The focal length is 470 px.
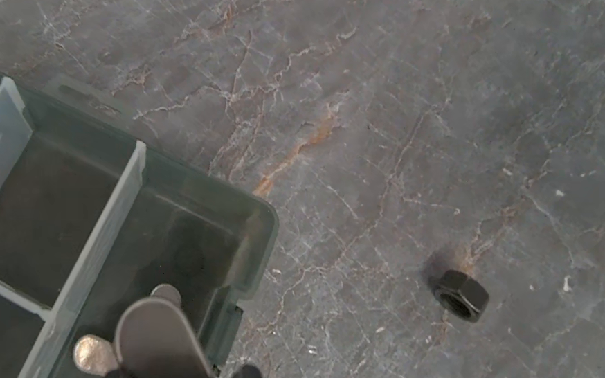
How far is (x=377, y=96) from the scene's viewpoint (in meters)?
0.29

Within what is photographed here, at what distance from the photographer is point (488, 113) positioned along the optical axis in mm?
311

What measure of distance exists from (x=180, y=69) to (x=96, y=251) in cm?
11.9

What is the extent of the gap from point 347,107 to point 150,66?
117mm

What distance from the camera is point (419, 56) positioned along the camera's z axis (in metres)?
0.31

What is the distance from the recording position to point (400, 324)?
0.26 m

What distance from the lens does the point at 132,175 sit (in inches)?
7.30

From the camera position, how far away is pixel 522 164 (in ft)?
1.01

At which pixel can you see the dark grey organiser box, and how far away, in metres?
[255, 237], 0.207 metres

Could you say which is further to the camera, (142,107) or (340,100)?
(340,100)

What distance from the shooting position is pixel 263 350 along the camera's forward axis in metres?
0.23

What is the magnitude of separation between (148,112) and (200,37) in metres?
0.06

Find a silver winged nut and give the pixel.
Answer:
[158, 344]

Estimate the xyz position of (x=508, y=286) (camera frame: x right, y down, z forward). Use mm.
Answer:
(101, 45, 284)

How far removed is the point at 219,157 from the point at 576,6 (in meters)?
0.26

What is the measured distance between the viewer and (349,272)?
259mm

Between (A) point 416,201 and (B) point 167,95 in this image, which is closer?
(B) point 167,95

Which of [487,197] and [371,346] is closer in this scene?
[371,346]

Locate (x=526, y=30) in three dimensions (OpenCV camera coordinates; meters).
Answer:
(0.138, -0.098, 0.338)
